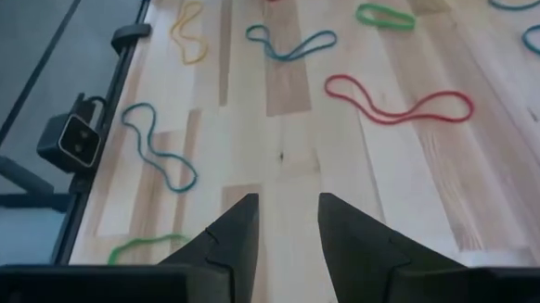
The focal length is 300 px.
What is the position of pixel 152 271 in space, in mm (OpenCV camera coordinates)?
(-14, 14, 35)

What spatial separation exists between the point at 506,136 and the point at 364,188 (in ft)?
0.411

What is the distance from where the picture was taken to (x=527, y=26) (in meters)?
0.313

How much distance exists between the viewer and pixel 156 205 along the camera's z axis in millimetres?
280

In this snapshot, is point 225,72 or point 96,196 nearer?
point 96,196

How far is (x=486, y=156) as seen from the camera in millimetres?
249

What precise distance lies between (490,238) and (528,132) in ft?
0.339

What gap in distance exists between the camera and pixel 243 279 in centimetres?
7.3

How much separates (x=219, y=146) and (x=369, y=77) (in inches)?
6.72

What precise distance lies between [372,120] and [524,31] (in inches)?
7.31

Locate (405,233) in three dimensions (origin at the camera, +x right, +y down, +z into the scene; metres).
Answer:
(0.101, 0.061, 0.228)

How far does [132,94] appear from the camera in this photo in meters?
0.371

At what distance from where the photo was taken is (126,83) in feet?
1.265

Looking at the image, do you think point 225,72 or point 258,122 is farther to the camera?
point 225,72

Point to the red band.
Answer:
(390, 119)

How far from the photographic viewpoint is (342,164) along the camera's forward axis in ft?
0.879

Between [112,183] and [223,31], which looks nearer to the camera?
[112,183]

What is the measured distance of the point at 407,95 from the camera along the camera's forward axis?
294mm
